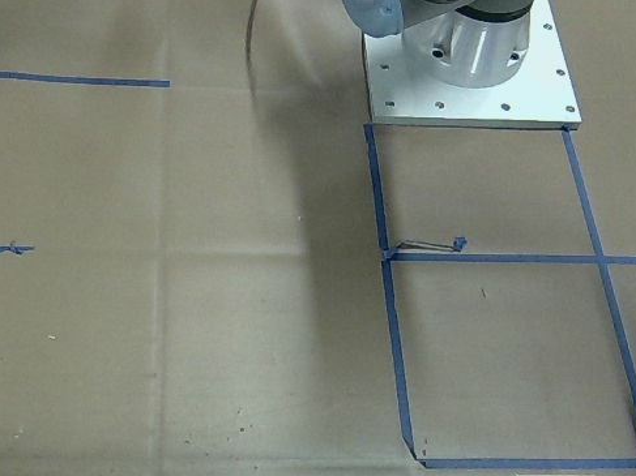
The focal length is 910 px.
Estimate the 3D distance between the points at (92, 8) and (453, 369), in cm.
64.2
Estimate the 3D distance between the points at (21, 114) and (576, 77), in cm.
67.9
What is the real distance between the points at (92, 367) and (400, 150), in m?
0.44
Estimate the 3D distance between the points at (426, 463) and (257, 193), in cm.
35.8
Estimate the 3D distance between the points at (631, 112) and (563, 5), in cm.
19.4
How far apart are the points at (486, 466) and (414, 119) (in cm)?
43.6
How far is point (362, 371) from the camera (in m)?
0.91
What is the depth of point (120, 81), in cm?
109.2
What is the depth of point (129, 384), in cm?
89.5
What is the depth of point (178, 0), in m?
1.16
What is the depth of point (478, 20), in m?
1.03
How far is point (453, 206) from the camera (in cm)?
102.9
